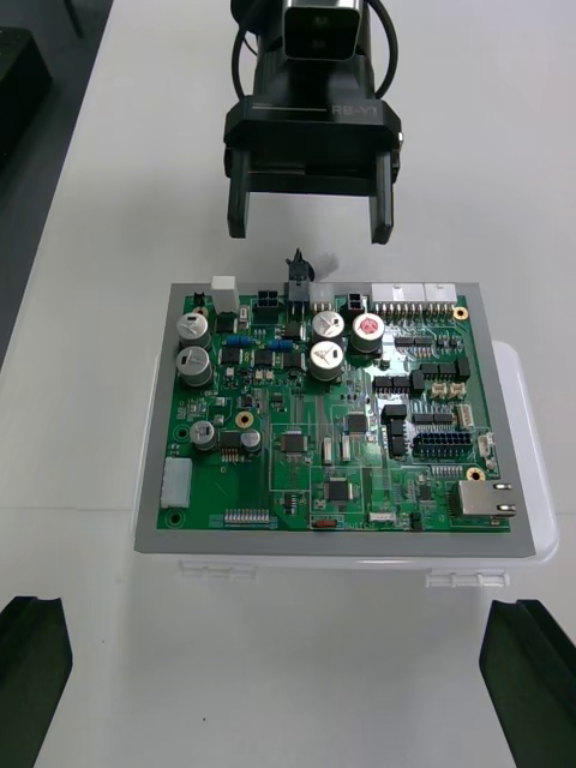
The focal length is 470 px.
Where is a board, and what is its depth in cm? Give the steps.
Position in the image: (351, 449)
Edge pixels: (170, 410), (488, 416)
Span in pixels = sqrt((488 - 170)^2 + (416 - 410)^2) = 318 px
True span ≈ 17.1 cm
Distance from the camera = focal length * true span / span in pixels = 470 * 17.1 / 318 = 25.3 cm
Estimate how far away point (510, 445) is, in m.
0.242
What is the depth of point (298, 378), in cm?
26.3
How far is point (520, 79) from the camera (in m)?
0.637
